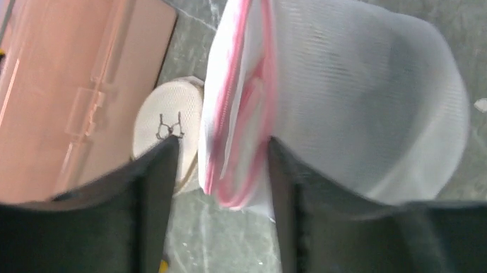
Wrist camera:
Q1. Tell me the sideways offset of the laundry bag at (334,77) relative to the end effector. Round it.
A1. Measured sideways from the fingers, the position of the laundry bag at (334,77) is 6 cm to the right.

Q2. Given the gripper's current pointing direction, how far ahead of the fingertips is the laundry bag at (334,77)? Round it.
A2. To be level with the laundry bag at (334,77), the gripper must still advance 4 cm.

